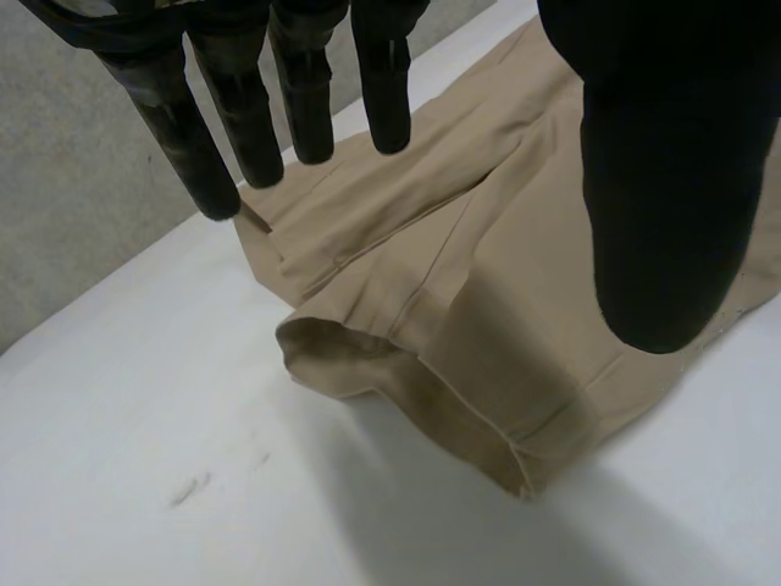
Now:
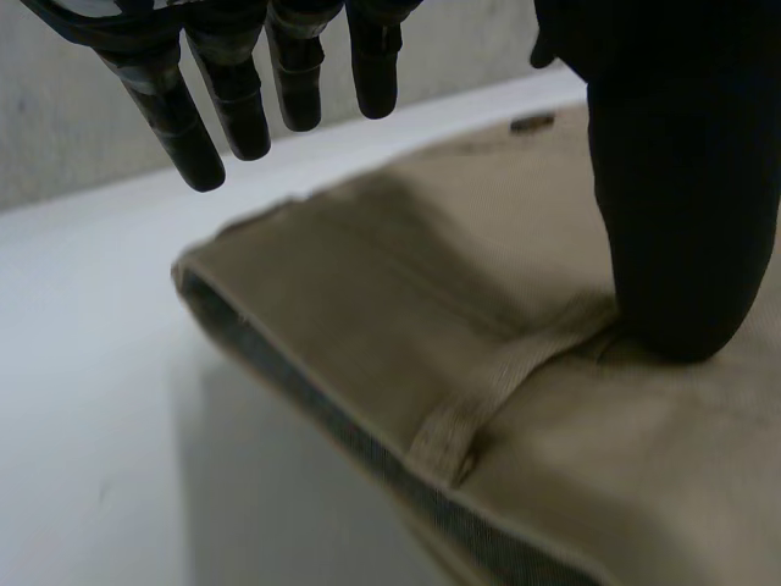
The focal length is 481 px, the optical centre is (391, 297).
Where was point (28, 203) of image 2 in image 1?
[172, 227]
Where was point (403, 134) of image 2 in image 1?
[420, 83]
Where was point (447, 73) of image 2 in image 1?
[438, 19]
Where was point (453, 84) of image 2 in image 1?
[445, 27]
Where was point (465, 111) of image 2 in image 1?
[463, 46]
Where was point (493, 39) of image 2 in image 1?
out of view
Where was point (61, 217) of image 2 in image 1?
[205, 225]
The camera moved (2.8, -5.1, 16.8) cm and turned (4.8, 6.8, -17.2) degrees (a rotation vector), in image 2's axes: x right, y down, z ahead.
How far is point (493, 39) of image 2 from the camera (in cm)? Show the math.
In image 1: out of view, so can't triangulate
Depth by eye ≈ 72.6 cm
